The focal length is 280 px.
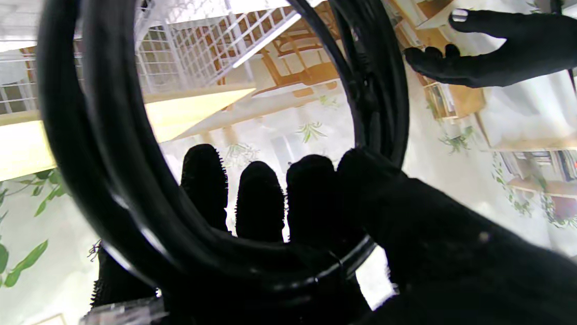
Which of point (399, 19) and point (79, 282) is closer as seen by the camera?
point (79, 282)

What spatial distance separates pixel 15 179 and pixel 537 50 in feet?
2.90

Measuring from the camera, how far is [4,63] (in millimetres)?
588

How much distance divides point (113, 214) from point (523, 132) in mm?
1428

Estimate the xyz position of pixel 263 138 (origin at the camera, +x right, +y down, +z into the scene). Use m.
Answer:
(-0.065, -0.060, 0.725)

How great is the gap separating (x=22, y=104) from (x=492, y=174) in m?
1.37

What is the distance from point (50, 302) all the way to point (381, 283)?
0.75 metres

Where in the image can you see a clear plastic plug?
(122, 322)

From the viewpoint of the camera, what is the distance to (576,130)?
1.16 meters

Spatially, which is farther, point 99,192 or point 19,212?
point 19,212

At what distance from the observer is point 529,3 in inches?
44.34

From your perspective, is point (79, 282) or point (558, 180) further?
point (558, 180)

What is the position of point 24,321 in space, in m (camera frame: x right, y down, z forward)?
(-0.515, 0.310, 0.507)

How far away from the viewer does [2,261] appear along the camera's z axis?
51.7 centimetres

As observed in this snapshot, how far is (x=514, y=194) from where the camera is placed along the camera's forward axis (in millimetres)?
1037

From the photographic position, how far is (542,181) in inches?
44.40

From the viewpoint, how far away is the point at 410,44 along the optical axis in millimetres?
1015

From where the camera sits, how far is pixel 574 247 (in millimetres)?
1117
